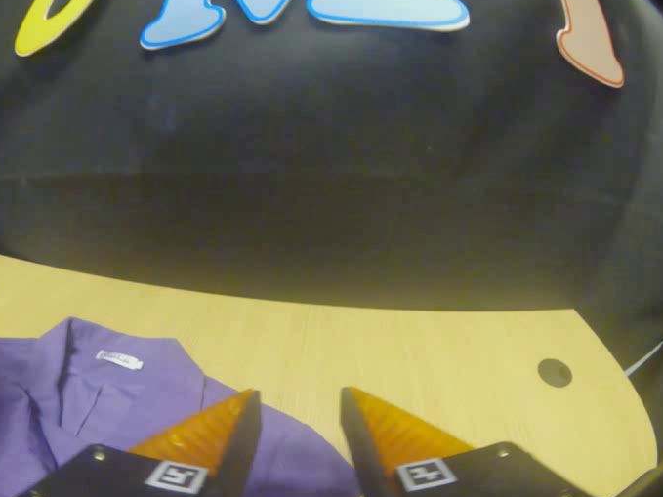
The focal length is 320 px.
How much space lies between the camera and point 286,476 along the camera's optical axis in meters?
0.15

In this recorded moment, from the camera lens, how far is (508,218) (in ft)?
1.03

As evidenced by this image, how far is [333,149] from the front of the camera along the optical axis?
0.957 ft

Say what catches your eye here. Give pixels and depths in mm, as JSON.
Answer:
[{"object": "purple collared garment", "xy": [66, 399], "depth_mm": 184}, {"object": "light wooden table", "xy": [437, 360], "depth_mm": 285}]

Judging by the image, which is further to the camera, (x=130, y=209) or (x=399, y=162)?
(x=130, y=209)

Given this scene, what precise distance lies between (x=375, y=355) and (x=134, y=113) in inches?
16.09

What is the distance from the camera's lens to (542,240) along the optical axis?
0.32m

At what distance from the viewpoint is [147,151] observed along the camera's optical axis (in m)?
0.30

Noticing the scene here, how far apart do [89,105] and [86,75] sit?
0.189 ft

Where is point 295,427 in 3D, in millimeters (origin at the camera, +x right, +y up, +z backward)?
(-25, -158, -206)

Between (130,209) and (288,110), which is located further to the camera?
(130,209)

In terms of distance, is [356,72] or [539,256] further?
[539,256]

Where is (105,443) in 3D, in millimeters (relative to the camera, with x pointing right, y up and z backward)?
(-179, -184, -156)

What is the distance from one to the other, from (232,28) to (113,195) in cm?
27.6

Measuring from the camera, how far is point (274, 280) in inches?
14.30

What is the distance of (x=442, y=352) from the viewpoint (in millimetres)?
296

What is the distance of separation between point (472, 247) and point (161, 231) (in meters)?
0.37

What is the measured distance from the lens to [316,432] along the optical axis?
0.20 m
